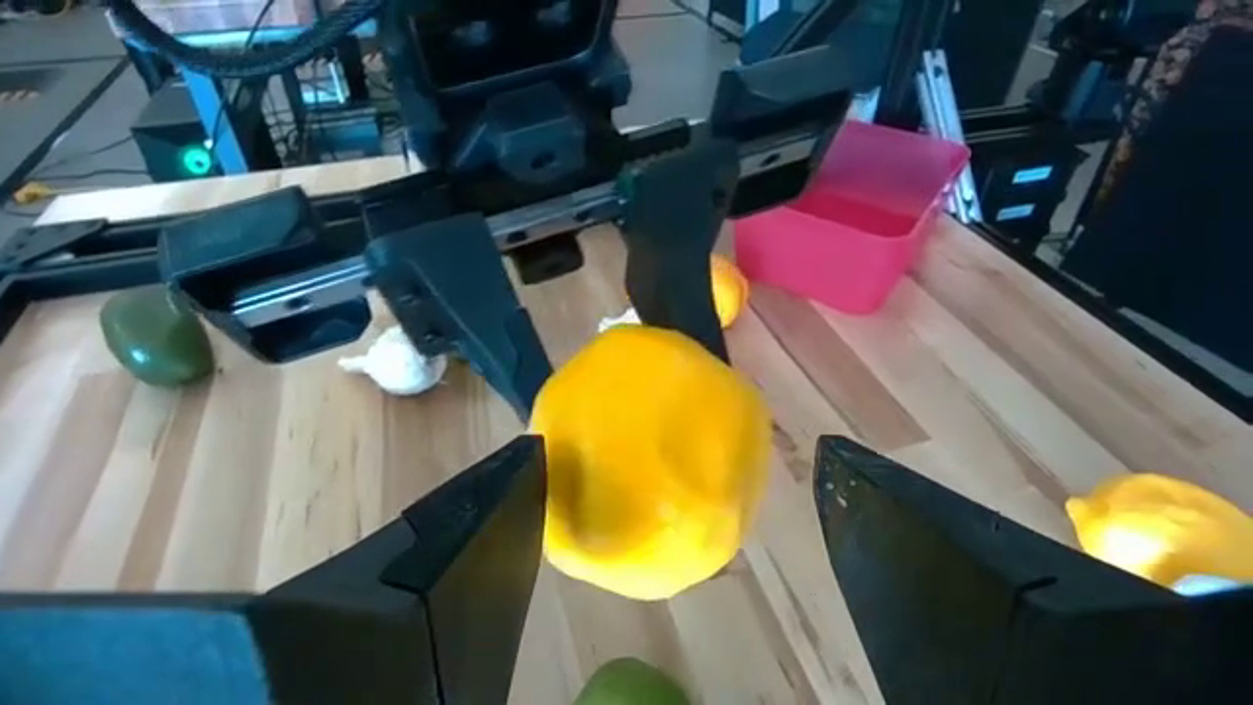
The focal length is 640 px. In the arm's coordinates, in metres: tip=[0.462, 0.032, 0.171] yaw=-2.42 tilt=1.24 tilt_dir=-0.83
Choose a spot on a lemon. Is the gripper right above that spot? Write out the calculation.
Lemon: at (652, 461)
Where the gripper would land: (688, 483)
Offset right in the image ≈ -0.006 m
Offset up in the image ≈ 0.000 m
Image right, in the arm's axes = (cos(yaw), sin(yaw)) = (cos(-2.42), sin(-2.42)) = (-0.751, -0.661)
Image up, in the arm's axes = (-sin(yaw), cos(yaw)) = (0.661, -0.751)
Move = offset right × image right + offset up × image up = -0.006 × (-0.751, -0.661) + 0.000 × (0.661, -0.751) = (0.005, 0.004) m
Goal = tip + move = (0.462, 0.032) + (0.005, 0.004) = (0.467, 0.036) m
Distance to move = √(0.005² + 0.004²) = 0.006 m
Lined up (within 0.02 m)? 0.006 < 0.02, so yes
